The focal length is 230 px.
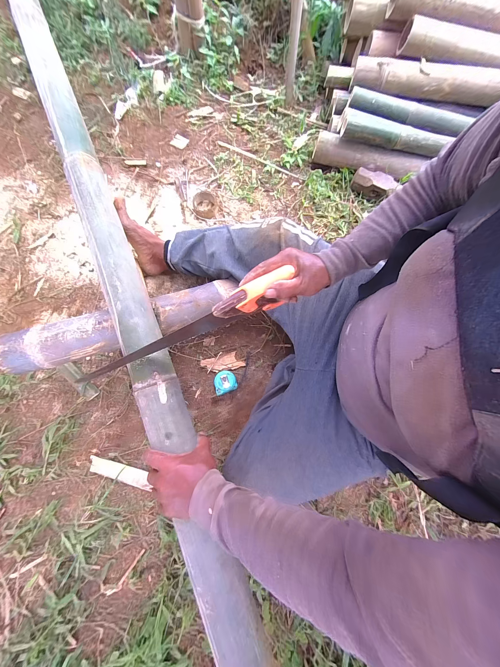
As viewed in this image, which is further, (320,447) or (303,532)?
(320,447)

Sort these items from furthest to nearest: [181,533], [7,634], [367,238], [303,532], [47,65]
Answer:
[47,65] → [7,634] → [181,533] → [367,238] → [303,532]

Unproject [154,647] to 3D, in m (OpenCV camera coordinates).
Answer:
(-0.194, 0.637, 0.466)

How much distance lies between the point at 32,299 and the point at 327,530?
3.107ft

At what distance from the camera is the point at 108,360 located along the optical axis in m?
0.648

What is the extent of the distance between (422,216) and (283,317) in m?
0.304

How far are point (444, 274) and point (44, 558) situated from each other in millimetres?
897

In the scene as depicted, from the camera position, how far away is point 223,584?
36.7 centimetres

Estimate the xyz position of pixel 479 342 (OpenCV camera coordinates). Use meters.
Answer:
(0.165, 0.006, 0.165)

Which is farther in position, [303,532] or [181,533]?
[181,533]

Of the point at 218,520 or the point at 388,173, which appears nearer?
the point at 218,520

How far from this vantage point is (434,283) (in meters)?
0.219

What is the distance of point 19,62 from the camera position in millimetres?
981

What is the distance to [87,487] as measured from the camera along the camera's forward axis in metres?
0.556

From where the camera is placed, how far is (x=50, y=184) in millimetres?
830

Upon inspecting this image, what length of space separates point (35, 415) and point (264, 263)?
72.1cm

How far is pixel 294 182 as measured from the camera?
82.8 centimetres

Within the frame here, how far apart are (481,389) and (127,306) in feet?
1.728

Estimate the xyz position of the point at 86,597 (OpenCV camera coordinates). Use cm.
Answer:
(-35.4, 57.4, 50.0)

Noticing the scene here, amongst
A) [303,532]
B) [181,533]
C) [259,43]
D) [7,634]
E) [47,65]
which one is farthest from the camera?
[259,43]

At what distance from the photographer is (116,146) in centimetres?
87.7

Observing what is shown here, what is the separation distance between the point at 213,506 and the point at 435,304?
37.3cm

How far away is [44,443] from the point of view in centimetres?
55.7
